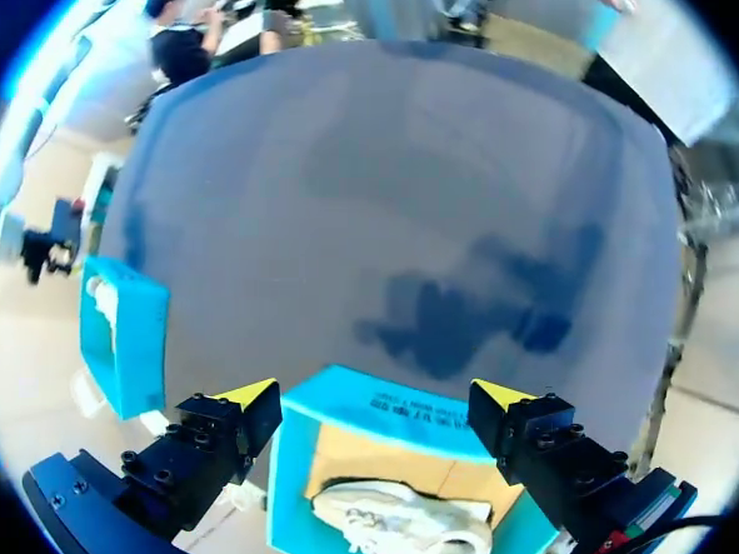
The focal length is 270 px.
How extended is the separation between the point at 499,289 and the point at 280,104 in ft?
1.719

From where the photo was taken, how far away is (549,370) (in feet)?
0.956

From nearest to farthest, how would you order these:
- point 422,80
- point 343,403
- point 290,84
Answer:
point 343,403 → point 422,80 → point 290,84

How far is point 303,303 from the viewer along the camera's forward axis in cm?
38.0

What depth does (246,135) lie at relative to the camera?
1.462 ft

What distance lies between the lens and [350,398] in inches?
10.39

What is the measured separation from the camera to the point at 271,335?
15.26 inches

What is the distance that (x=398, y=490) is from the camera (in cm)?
29.8

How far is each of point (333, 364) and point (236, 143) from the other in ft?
1.543

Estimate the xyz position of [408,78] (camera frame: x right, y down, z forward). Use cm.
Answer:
(6.7, -36.3, 37.8)

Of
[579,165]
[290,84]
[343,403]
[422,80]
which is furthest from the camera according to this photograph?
[290,84]

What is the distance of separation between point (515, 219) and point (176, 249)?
63.8 cm

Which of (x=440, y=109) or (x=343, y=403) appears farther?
(x=440, y=109)

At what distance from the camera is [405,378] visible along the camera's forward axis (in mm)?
337

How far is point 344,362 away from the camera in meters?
0.358

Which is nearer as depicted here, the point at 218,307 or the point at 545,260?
the point at 545,260

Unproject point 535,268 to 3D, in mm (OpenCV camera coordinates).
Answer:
(226, -13, 310)

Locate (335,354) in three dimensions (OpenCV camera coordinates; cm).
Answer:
(-4.8, 10.9, 36.2)

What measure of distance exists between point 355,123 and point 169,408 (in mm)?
738

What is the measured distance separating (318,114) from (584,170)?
47.1cm

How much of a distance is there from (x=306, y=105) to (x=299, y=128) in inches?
2.24

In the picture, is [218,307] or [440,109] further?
[218,307]

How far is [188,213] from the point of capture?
0.464m
